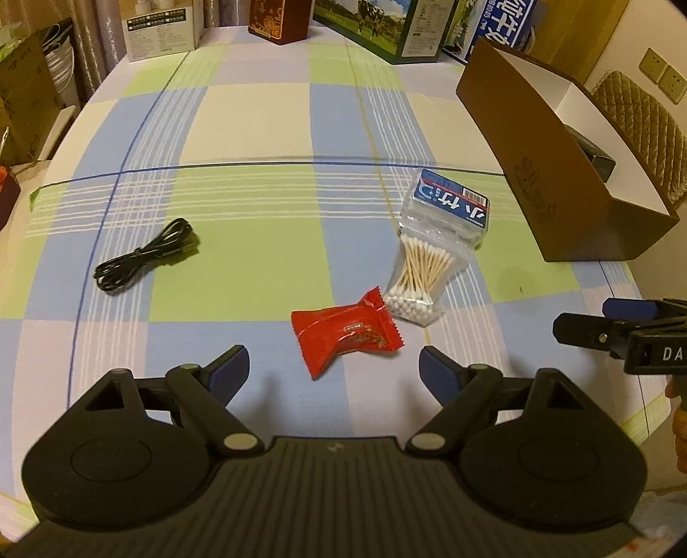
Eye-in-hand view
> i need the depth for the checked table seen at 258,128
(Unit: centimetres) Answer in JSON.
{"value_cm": 33.9}
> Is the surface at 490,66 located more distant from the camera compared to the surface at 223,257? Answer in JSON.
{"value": true}
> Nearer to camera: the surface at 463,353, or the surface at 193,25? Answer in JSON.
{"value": "surface at 463,353"}
